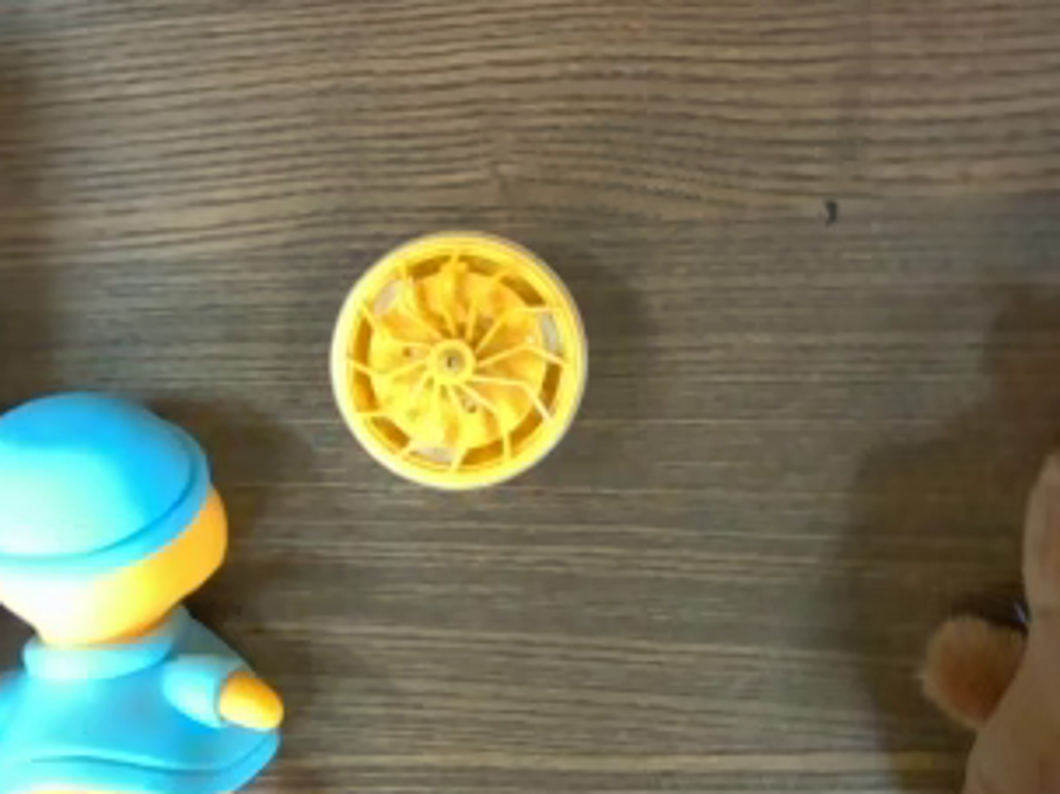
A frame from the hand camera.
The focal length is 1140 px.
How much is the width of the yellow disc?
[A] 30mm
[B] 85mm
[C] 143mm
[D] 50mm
D

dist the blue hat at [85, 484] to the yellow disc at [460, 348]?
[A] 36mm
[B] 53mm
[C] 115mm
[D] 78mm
D

